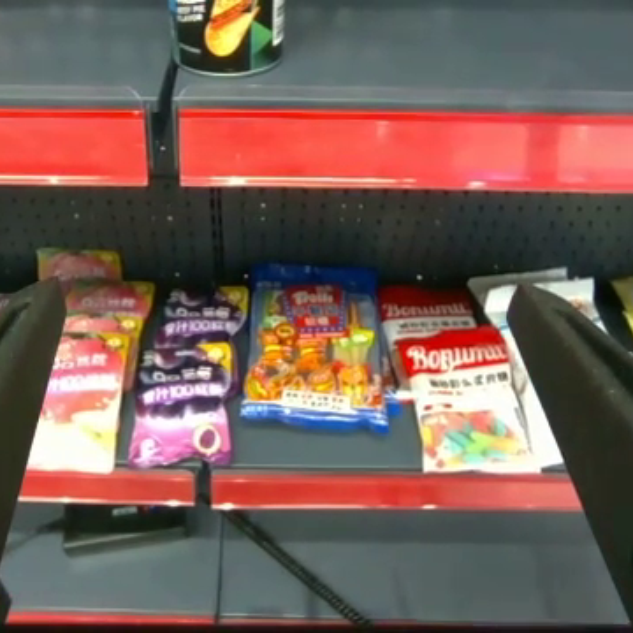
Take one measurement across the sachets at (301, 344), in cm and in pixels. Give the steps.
Actual size ≈ 14.8 cm
Edges: (251, 341), (381, 350)
Size in the image = sqrt((381 - 251)^2 + (350 - 341)^2) = 130 px
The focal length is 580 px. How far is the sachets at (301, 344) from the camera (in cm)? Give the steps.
Depth = focal length * actual size / size in the image = 580 * 14.8 / 130 = 66.0 cm
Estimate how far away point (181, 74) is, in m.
0.322
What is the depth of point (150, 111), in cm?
30.1
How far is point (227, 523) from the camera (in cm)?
90.7
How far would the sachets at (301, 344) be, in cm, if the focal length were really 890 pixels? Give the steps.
Depth = focal length * actual size / size in the image = 890 * 14.8 / 130 = 101.3 cm
